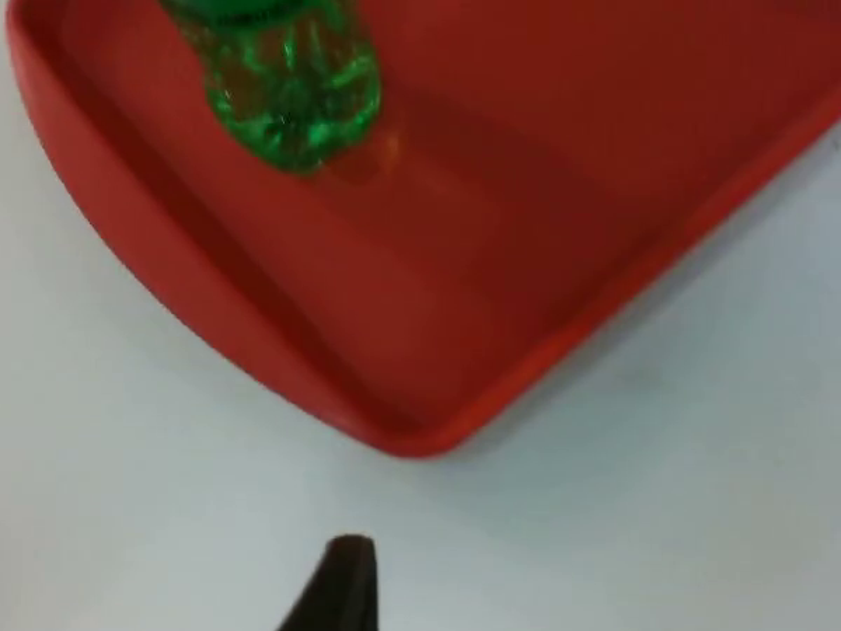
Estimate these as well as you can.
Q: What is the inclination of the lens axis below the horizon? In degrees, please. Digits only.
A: 72
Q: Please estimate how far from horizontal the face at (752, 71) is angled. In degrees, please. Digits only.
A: 0
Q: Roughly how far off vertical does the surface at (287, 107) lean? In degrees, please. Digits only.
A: 5
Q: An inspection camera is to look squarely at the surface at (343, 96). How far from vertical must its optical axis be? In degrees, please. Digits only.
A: 77
